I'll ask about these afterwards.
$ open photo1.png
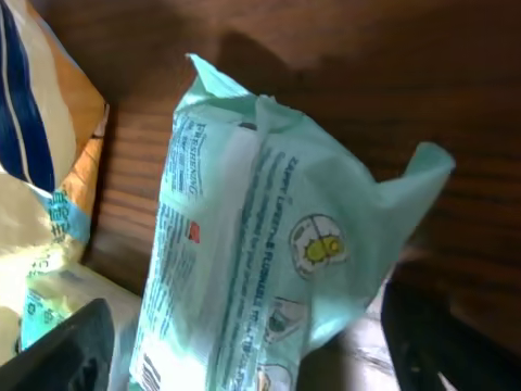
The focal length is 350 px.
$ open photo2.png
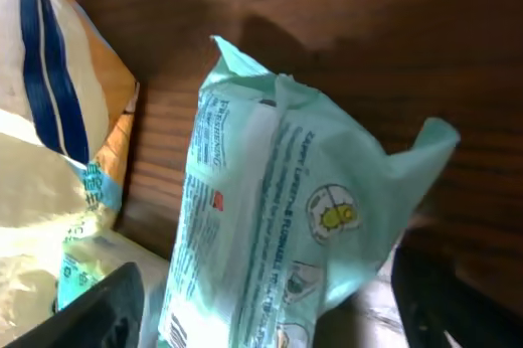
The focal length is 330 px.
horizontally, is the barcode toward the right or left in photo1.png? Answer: left
